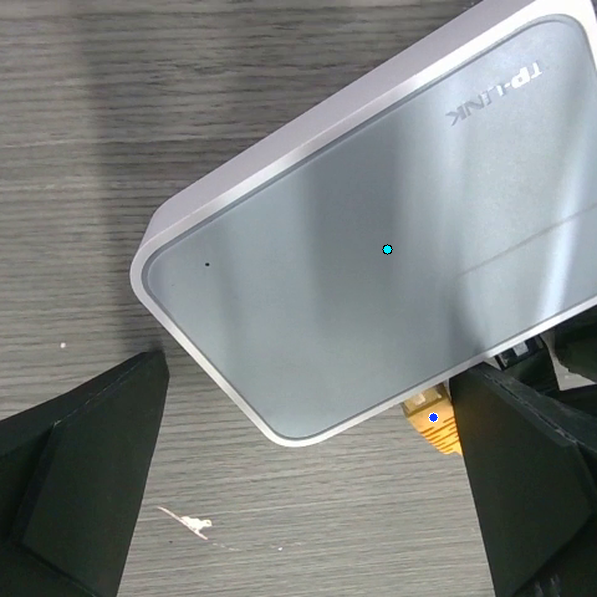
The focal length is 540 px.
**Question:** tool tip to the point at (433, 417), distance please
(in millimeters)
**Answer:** 39mm

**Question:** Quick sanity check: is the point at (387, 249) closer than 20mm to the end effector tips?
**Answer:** no

